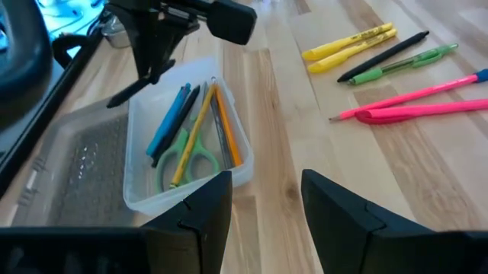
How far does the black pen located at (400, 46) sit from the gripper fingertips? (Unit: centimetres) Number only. 31.9
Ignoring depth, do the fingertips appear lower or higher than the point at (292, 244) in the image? Higher.
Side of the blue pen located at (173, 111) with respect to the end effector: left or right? left
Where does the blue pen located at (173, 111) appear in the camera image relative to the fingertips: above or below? Above.
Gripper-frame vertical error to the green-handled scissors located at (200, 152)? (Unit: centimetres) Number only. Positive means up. -5.4
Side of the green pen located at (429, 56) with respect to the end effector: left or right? right
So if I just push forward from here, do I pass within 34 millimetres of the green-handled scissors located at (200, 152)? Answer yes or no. No.
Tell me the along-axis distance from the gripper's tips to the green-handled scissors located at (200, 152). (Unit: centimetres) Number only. 16.2
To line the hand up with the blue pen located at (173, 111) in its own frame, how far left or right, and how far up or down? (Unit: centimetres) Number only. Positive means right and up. [-10.9, -2.3]
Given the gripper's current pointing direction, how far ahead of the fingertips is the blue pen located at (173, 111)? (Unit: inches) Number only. 9.0
